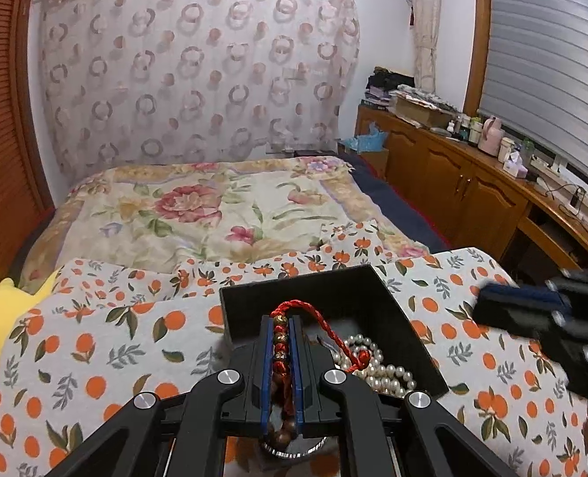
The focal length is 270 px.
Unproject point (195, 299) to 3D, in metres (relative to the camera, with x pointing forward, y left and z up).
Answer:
(0.249, 0.096, -0.059)

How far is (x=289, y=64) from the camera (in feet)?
5.432

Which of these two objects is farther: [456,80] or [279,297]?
[456,80]

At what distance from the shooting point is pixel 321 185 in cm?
114.7

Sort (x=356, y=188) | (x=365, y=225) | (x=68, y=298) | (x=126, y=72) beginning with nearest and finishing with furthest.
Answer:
1. (x=68, y=298)
2. (x=365, y=225)
3. (x=356, y=188)
4. (x=126, y=72)

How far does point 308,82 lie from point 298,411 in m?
2.090

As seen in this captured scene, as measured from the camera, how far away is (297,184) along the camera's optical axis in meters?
1.135

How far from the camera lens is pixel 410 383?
0.164m

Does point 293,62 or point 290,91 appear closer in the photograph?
point 293,62

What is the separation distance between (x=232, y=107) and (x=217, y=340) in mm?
1858

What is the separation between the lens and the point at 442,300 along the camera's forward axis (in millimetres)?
282

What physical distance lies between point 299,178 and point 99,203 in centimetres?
84.4

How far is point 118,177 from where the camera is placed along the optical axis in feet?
3.284

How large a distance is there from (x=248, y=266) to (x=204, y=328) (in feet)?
1.483

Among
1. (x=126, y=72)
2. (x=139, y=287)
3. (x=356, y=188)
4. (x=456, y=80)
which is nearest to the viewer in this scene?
(x=139, y=287)

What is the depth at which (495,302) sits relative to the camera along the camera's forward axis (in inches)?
4.14

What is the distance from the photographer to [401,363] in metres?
0.184

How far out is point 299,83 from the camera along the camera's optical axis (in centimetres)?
175.9

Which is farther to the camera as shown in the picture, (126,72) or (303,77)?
(303,77)

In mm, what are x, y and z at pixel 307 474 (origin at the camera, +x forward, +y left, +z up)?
(133, -11, -160)

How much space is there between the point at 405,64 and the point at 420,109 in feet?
2.728

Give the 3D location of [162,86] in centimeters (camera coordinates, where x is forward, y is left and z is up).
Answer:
(145.3, 85.5, 103.8)

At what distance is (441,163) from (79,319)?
1.693 metres
